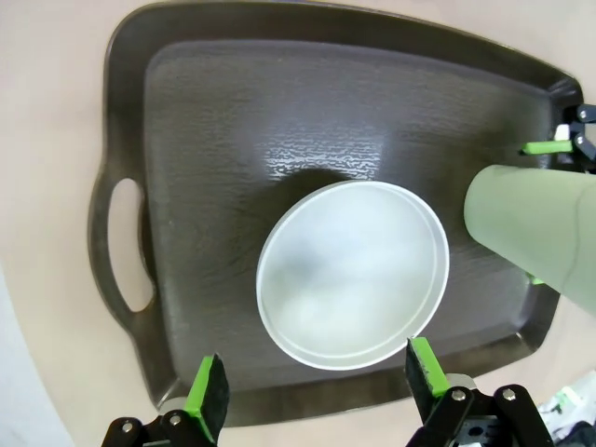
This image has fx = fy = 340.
Checking the white bowl at (352, 275) against point (488, 417), the farther from the camera turns out to be the white bowl at (352, 275).
Checking point (381, 15) against point (95, 59), the farther from the camera turns out to be point (381, 15).
Checking point (234, 350) against point (249, 140), the farther from the camera turns out to be point (234, 350).
Point (247, 119) has a depth from the camera of 20.0 cm.
